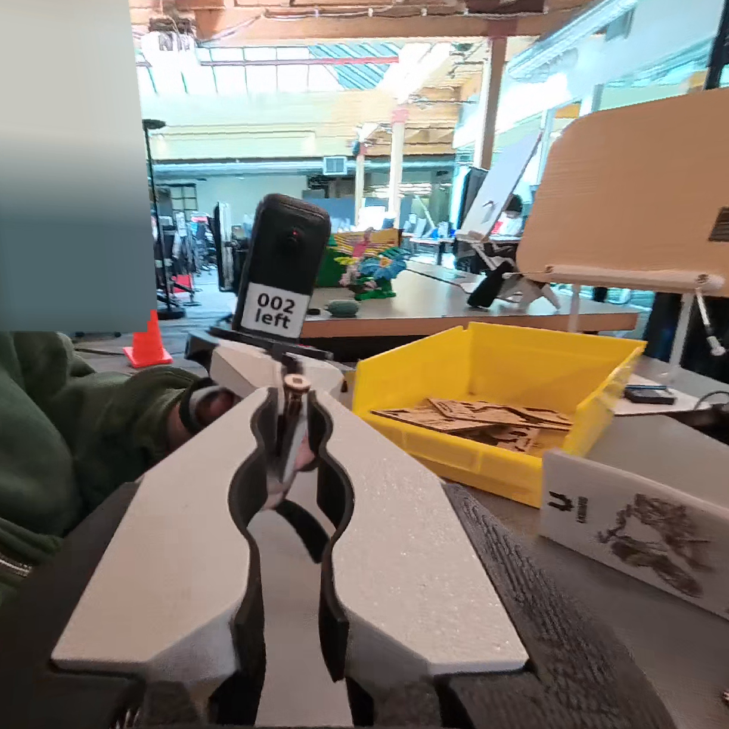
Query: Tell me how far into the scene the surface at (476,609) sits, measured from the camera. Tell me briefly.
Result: About 6.9 cm from the camera.
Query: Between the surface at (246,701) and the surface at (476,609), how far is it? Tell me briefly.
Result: ~22.6 cm
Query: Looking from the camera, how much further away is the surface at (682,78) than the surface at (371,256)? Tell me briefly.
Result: It's 467.4 cm farther away.
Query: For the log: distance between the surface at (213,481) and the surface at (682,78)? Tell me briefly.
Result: Somewhere around 702.1 cm.
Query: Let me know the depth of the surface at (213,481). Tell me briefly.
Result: 9.0 cm or so.
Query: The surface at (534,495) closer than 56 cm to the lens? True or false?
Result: true
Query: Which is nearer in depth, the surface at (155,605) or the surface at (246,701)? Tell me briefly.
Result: The surface at (155,605) is nearer.
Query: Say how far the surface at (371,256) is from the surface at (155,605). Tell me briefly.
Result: Roughly 108.5 cm in a straight line.
